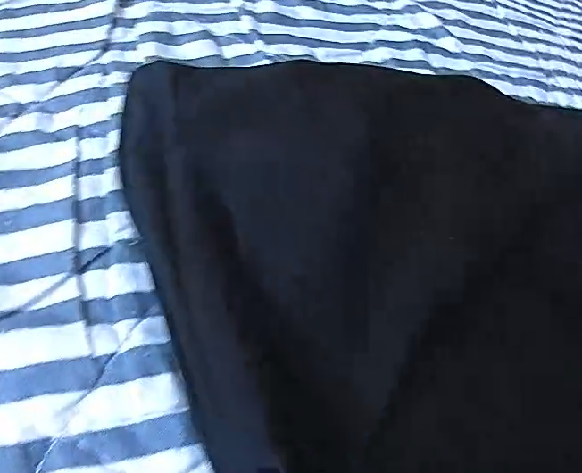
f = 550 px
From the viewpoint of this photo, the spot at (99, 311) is 0.162 metres away.
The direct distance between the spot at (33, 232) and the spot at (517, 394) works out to 0.167 metres.
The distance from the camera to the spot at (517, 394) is 0.160 metres.
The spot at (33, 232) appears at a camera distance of 0.175 metres.
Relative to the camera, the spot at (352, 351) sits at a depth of 0.157 metres.
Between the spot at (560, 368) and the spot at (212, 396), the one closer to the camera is the spot at (212, 396).
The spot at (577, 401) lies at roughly 0.163 metres from the camera.
